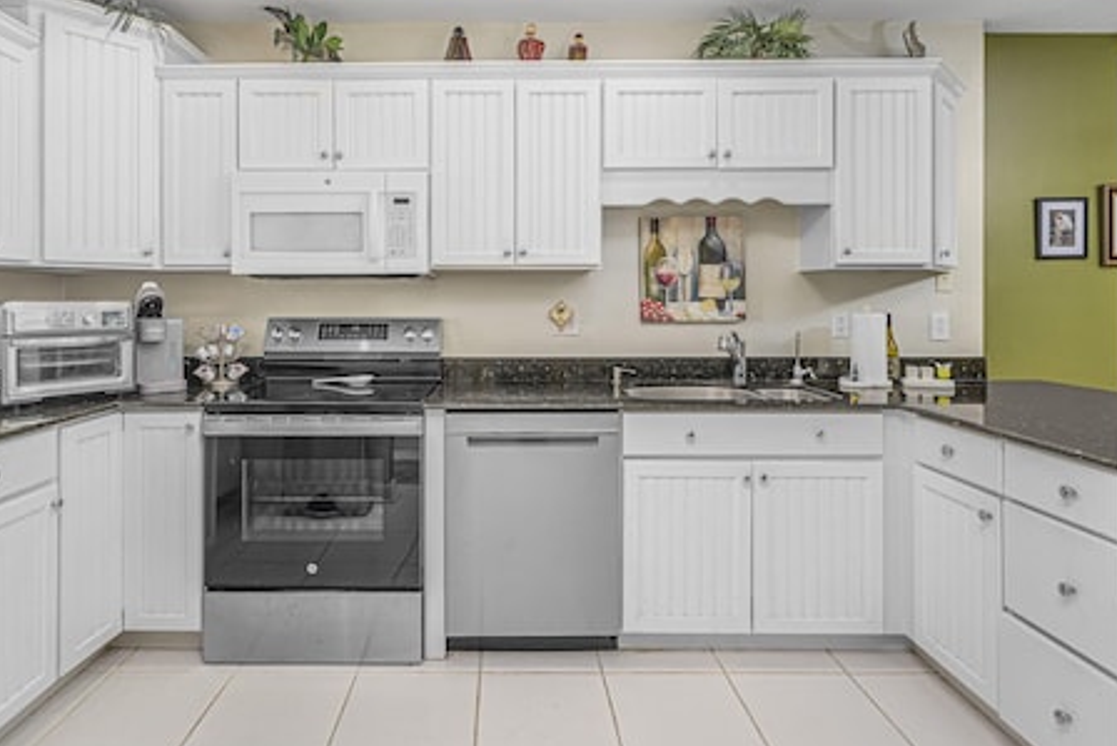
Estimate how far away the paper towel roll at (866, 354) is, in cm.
306.6
